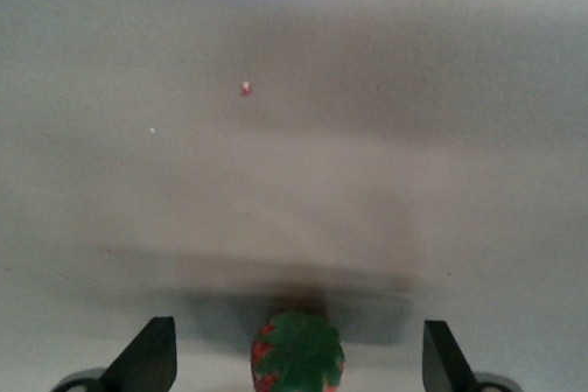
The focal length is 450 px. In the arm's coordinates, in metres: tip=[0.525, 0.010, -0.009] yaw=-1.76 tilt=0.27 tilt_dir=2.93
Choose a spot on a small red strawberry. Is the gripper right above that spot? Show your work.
Small red strawberry: at (298, 358)
Going straight down, the gripper lands at: (303, 331)
Error right in the picture ~ 0.001 m
Error up in the picture ~ 0.012 m (measured parallel to the ground, though from here the point appears below the landing spot)
Picture right, in the arm's axes = (cos(yaw), sin(yaw)) = (cos(-1.76), sin(-1.76)) = (-0.188, -0.982)
Picture up, in the arm's axes = (-sin(yaw), cos(yaw)) = (0.982, -0.188)
Move = error right * picture right + error up * picture up = 0.001 * (-0.188, -0.982) + 0.012 * (0.982, -0.188) = (0.012, -0.003) m
New position = tip + move = (0.525, 0.010) + (0.012, -0.003) = (0.537, 0.007) m
Distance to move = sqrt(0.012**2 + (-0.003)**2) = 0.012 m
Lined up (within 0.02 m)? 0.012 < 0.02, so yes
